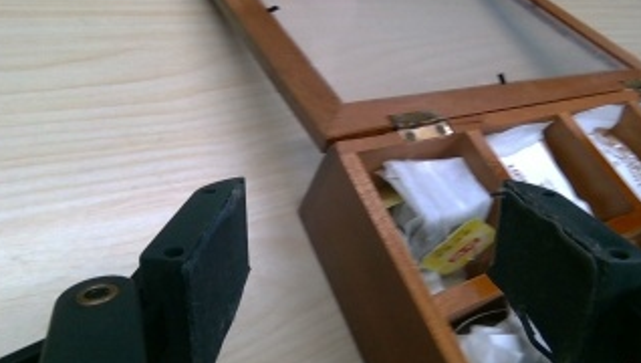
Measure the straight-line distance from the point at (559,160) to the wooden box at (361,240). I need it in mm. A rough figure will do.
122 mm.
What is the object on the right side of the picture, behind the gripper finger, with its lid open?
A wooden box with compartments
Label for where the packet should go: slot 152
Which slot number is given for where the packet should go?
The packet should go in slot 152.
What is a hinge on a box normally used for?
Letting the lid open and close
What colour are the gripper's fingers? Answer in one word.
Black
How far is the wooden box at (361,240) from me, looking through this camera in mm? A rough figure will do.
151 mm.
